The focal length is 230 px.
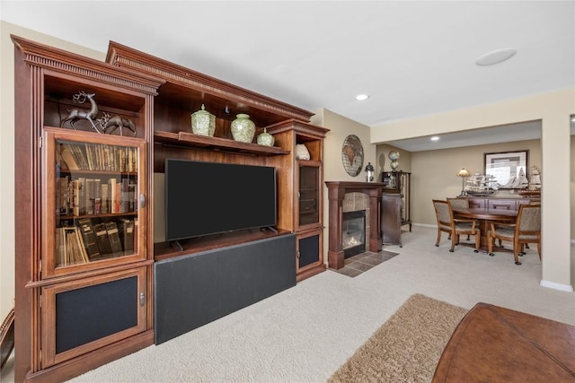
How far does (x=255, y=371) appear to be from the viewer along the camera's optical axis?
1.51 m

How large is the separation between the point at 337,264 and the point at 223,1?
314cm

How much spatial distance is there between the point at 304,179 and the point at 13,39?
2.64 meters

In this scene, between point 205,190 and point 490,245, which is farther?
point 490,245

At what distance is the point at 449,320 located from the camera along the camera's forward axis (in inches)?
80.0

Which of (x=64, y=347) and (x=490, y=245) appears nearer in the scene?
(x=64, y=347)

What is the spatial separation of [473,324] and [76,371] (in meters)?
2.38

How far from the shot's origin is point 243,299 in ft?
7.48

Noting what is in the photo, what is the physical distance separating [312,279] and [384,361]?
1453 mm

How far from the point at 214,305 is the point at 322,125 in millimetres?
2707

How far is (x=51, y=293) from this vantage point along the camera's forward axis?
1.41 metres

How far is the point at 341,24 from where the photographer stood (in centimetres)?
165

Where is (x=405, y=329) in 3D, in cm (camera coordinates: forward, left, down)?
(192, -99, 116)

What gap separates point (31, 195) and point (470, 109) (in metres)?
4.75

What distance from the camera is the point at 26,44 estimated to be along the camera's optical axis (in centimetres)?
130

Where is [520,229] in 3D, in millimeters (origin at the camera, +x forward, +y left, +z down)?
(3576, -3638, 589)

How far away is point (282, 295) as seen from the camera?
2541 mm

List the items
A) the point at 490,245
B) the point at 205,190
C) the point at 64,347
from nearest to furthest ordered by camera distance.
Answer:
1. the point at 64,347
2. the point at 205,190
3. the point at 490,245

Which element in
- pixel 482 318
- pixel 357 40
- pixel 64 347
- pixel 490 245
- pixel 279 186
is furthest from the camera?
pixel 490 245

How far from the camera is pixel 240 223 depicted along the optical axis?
8.10 ft

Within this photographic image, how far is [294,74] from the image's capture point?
2.40 metres

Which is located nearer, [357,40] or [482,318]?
[482,318]

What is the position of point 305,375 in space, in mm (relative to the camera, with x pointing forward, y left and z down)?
(1477, -113, 1186)
